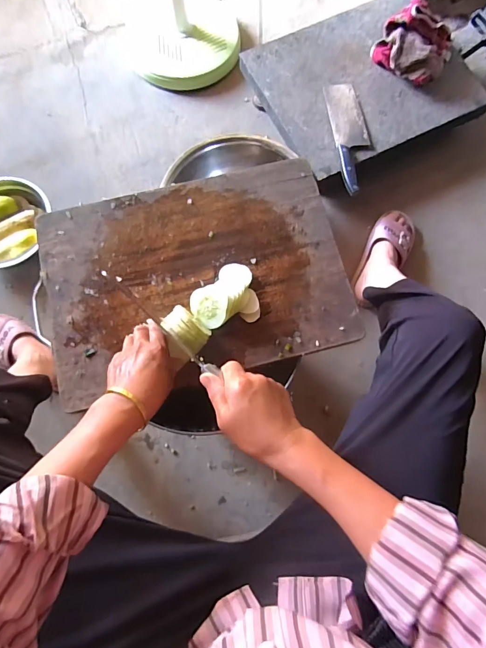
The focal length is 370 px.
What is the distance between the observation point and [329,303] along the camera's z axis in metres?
0.56

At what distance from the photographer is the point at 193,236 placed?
59.2 cm

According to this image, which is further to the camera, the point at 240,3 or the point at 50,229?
the point at 240,3

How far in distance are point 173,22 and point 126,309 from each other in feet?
3.35

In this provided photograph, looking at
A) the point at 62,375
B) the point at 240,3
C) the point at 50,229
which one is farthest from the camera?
the point at 240,3

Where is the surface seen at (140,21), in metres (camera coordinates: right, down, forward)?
(-0.299, -0.884, 1.130)

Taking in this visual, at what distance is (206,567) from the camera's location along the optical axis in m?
0.43

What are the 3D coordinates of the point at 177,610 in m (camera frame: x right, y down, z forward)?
(-0.073, 0.319, 0.409)

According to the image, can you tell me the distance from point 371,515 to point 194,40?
4.172 feet

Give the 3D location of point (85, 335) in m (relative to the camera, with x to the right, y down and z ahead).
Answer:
(-0.230, 0.017, 0.551)

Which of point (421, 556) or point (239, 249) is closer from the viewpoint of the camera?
point (421, 556)

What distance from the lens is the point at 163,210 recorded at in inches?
23.70

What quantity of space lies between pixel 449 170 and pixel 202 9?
88.1 centimetres

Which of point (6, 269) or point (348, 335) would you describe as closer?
point (348, 335)

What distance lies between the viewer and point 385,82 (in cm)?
95.7

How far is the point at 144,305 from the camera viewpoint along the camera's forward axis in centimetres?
56.2

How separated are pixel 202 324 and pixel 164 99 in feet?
2.73

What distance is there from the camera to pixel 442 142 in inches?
39.39

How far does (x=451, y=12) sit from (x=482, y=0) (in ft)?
0.25

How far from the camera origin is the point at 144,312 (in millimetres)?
559

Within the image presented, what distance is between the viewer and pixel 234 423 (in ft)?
1.21

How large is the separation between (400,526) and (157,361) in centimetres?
28.7

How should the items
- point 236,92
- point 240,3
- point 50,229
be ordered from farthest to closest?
point 240,3, point 236,92, point 50,229
